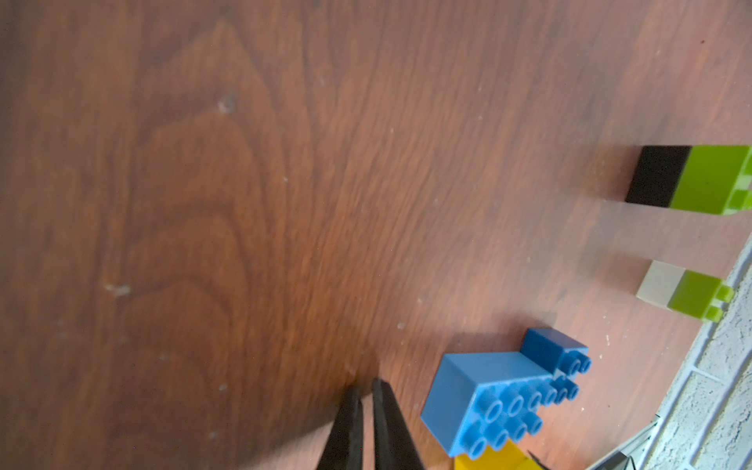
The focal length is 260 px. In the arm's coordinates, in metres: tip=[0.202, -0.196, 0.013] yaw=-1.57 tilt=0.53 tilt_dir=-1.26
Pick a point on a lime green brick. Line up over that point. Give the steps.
Lime green brick: at (684, 295)
Going straight down, the gripper lands at: (368, 381)
Offset right in the picture ≈ 0.251 m
Offset up in the picture ≈ -0.022 m, after correcting for the viewing angle (in raw pixels, the point is above the landing spot)
Picture right, in the arm's axes = (cos(yaw), sin(yaw)) = (cos(-1.57), sin(-1.57)) = (0.001, -1.000)
Picture up, in the arm's axes = (-sin(yaw), cos(yaw)) = (1.000, 0.001)
Move = offset right × picture right + offset up × picture up = 0.251 × (0.001, -1.000) + (-0.022) × (1.000, 0.001) = (-0.022, -0.251) m
Goal = tip + move = (0.202, -0.196) + (-0.022, -0.251) = (0.180, -0.447) m
Distance to move = √((-0.022)² + (-0.251)²) = 0.252 m
Lined up before the move (within 0.02 m)? 0.252 ≥ 0.02, so no
